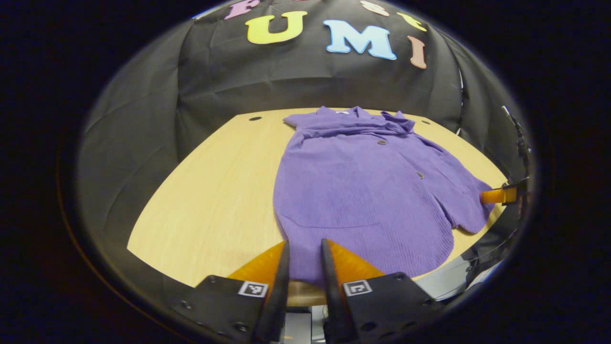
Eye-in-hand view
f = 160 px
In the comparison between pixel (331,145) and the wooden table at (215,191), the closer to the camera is the wooden table at (215,191).
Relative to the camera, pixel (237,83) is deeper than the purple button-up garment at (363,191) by forty-one centimetres.
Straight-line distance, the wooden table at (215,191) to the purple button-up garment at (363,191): twenty-six centimetres.
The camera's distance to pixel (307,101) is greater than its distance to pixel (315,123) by thirty-two centimetres.
